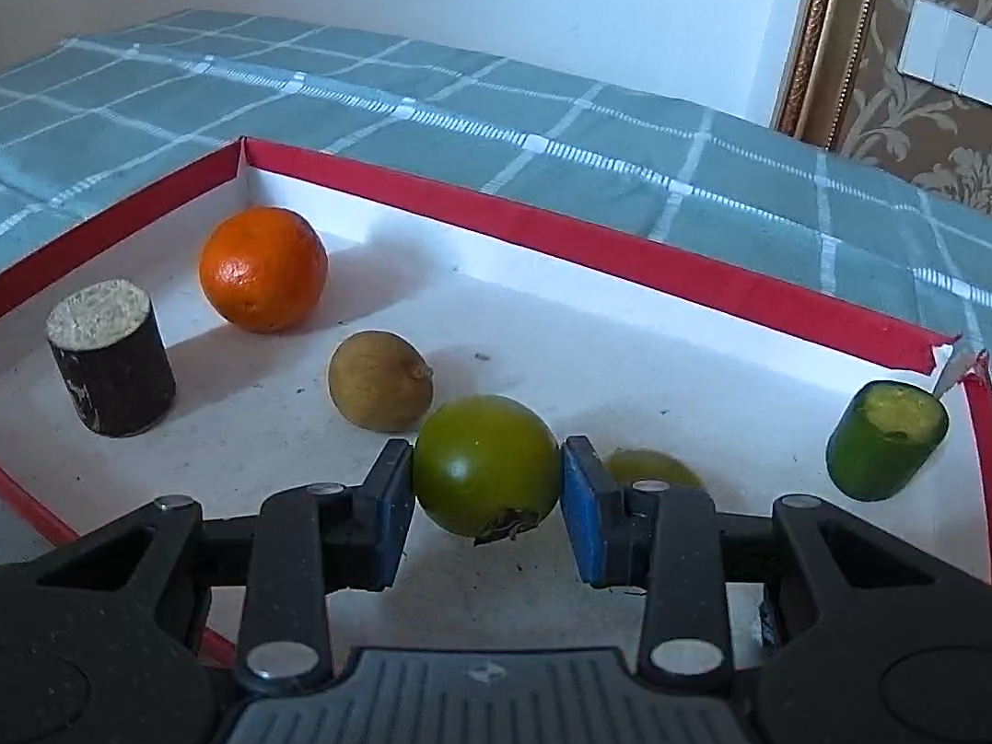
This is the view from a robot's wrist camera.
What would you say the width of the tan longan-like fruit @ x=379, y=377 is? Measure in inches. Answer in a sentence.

The width across the tan longan-like fruit @ x=379, y=377 works out to 1.2 inches.

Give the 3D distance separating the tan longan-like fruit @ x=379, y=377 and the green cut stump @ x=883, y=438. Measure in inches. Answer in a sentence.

The real-world distance between the tan longan-like fruit @ x=379, y=377 and the green cut stump @ x=883, y=438 is approximately 5.9 inches.

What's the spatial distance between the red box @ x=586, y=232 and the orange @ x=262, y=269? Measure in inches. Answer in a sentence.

The actual distance between the red box @ x=586, y=232 and the orange @ x=262, y=269 is close to 4.7 inches.

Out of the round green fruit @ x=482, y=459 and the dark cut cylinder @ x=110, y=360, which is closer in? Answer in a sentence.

Checking the round green fruit @ x=482, y=459 against the dark cut cylinder @ x=110, y=360, the one with less depth is the round green fruit.

